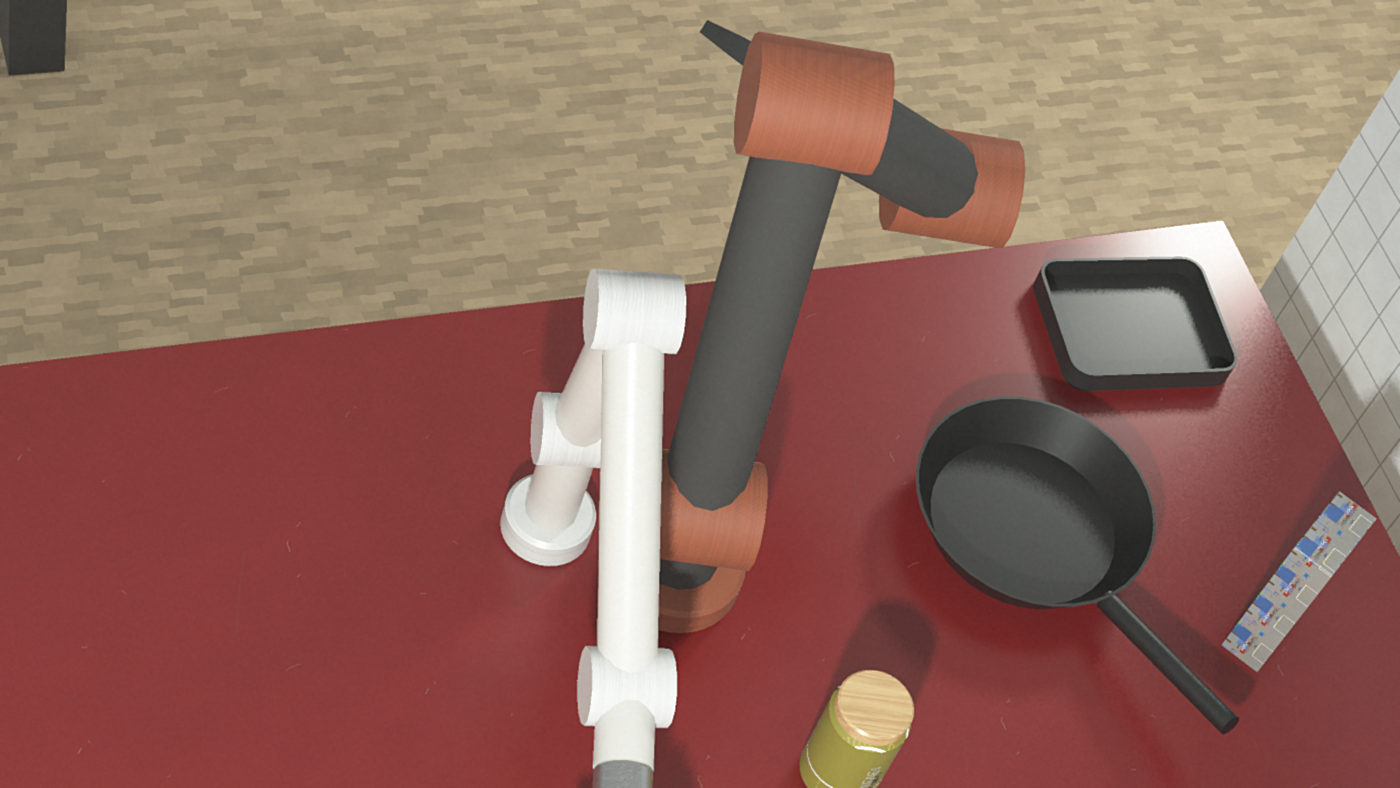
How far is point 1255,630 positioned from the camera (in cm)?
241.1

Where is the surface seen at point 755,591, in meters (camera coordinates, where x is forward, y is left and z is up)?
(2.372, -0.051, -0.182)

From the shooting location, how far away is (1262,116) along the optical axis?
13.557 ft

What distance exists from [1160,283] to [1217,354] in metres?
0.10

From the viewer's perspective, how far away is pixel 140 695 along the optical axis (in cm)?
217.3

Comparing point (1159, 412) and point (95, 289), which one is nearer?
point (1159, 412)

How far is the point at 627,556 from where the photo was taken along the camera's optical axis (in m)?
2.04

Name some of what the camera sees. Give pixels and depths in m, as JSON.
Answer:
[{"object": "tray", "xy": [1134, 323], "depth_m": 2.669}, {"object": "pan", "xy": [1047, 519], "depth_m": 2.491}]

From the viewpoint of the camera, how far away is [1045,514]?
2494 millimetres

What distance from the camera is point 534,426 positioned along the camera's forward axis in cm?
224.2

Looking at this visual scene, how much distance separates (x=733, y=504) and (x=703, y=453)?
0.217 ft

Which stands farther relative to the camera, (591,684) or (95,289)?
(95,289)

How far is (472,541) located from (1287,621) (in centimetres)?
75.5

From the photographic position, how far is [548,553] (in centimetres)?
231.7

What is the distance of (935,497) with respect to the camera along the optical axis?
2.48 meters

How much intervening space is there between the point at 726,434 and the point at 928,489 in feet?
1.17

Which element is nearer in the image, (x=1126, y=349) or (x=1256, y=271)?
(x=1126, y=349)

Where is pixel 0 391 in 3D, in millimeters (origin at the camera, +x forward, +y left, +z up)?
(2319, 631, 2)
